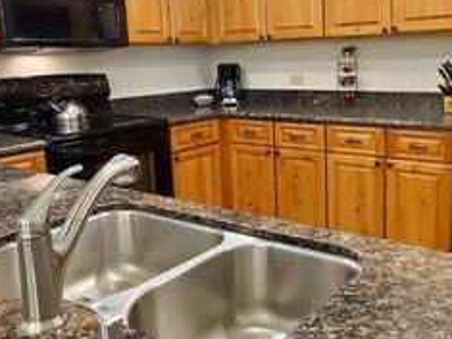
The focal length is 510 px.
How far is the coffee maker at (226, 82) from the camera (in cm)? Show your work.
Opposite edges: (228, 62), (228, 106)
Physical span ≈ 34.4 cm
Apparent span = 106 - 62 = 44 px
Distance = focal length × physical span / apparent span = 510 × 34.4 / 44 = 398.7 cm
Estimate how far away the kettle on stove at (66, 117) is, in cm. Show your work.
Opposite edges: (52, 117), (88, 117)
Physical span ≈ 20.5 cm
Apparent span = 88 - 52 = 36 px
Distance = focal length × physical span / apparent span = 510 × 20.5 / 36 = 290.4 cm
